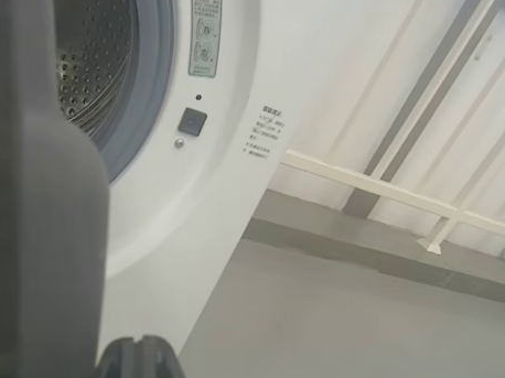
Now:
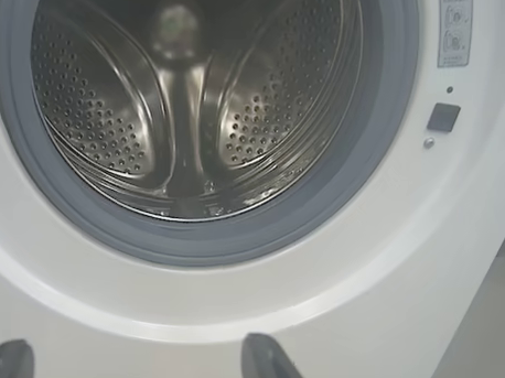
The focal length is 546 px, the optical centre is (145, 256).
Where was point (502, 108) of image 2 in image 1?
[240, 122]
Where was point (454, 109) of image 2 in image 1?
[202, 116]
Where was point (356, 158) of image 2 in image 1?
[113, 148]
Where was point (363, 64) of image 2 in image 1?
[124, 59]
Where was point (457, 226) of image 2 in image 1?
[198, 223]
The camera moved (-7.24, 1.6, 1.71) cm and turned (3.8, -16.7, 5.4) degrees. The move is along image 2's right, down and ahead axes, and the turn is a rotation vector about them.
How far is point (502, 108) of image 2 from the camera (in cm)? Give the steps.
In image 1: (240, 122)
Lens distortion: too large to triangulate
Depth ≈ 40.9 cm
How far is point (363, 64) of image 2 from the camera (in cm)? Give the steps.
In image 1: (124, 59)
Lens distortion: small
Corrected for the turn = (124, 59) rotated by (-3.8, 16.7, -5.4) degrees = (267, 90)
Parallax in x = 267 − 363 = -96 px
Pixels from centre = 267 − 145 = 122 px
Depth = (focal length × move right − pixels from centre × move ahead) ÷ parallax = (546 × (-7.24) − 122 × 1.71) ÷ (-96) = (-3953.04 − 208.62) ÷ (-96) = -4161.66 ÷ (-96) = 43.4 cm
